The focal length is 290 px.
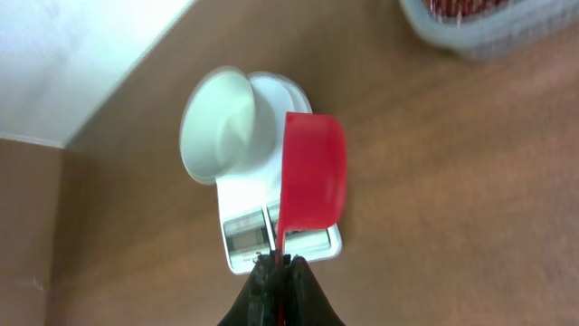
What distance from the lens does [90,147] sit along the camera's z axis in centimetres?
78.3

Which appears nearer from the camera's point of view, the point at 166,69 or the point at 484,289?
the point at 484,289

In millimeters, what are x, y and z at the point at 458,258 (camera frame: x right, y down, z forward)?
(133, 74, 226)

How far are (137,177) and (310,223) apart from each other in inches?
22.51

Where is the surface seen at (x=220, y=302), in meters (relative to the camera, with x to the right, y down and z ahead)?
(-0.085, 0.178, 0.375)

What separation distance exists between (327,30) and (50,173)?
0.967 m

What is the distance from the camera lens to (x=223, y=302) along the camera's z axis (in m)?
0.371

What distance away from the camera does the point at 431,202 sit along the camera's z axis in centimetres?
24.5

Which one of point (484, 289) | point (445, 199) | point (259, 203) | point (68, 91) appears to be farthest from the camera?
point (68, 91)

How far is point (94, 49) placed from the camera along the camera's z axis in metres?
0.639

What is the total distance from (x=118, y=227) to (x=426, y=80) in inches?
23.94

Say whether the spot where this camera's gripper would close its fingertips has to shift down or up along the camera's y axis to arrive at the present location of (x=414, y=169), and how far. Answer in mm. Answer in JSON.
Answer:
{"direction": "up", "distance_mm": 29}

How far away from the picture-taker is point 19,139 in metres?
0.874

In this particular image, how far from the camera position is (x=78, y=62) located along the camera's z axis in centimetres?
66.1

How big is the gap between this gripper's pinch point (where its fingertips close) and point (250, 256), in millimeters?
256

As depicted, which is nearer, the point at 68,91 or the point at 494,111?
the point at 494,111

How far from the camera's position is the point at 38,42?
0.600 metres

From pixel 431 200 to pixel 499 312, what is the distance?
0.293ft

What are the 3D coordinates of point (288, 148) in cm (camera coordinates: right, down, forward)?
(0.0, -0.5, 9.9)

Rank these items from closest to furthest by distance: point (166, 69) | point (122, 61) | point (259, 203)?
point (259, 203) < point (166, 69) < point (122, 61)

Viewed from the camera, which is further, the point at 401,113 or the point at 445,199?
the point at 401,113

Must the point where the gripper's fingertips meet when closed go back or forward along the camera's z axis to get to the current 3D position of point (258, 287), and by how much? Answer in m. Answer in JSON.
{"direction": "back", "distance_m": 0.025}

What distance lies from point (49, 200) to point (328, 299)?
0.945 m

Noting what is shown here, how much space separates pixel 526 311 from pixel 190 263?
384 millimetres

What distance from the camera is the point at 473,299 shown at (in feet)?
0.706

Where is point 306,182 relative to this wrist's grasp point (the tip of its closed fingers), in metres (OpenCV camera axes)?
(0.007, -0.028, 0.003)

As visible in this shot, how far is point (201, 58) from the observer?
0.515 metres
